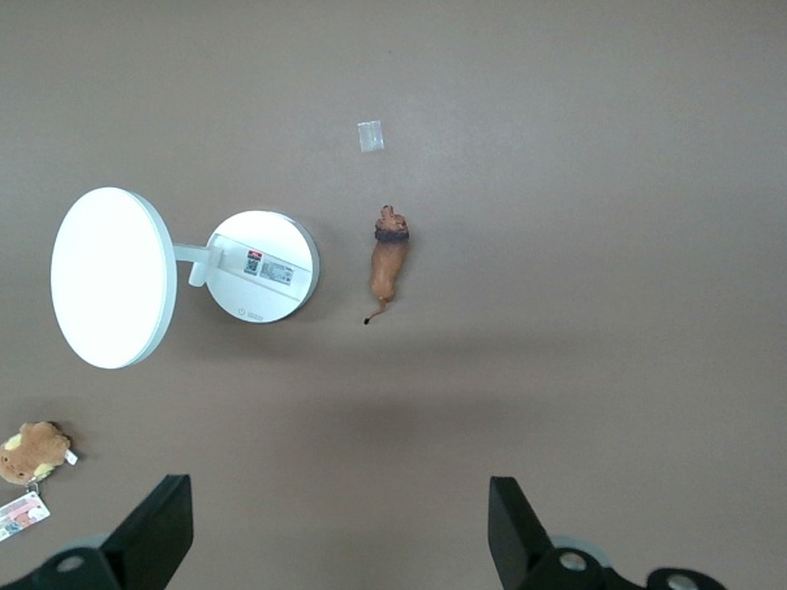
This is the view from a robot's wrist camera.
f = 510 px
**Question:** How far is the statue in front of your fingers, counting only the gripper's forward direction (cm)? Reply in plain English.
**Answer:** The gripper's remaining advance to be level with the statue is 33.4 centimeters.

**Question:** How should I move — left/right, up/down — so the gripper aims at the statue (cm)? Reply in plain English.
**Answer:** In its own frame, the gripper should go toward the statue by 2.4 centimeters right and 6.7 centimeters up.

